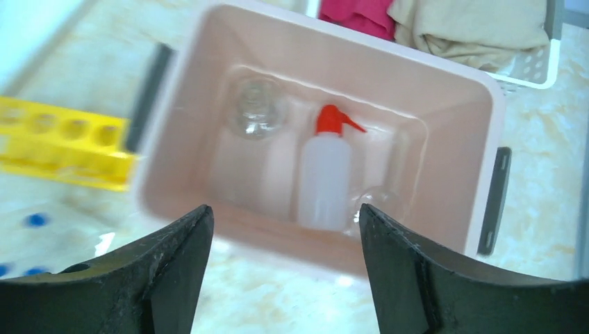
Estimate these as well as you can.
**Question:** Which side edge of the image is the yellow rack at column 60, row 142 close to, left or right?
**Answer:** left

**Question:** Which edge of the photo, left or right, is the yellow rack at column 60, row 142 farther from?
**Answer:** right

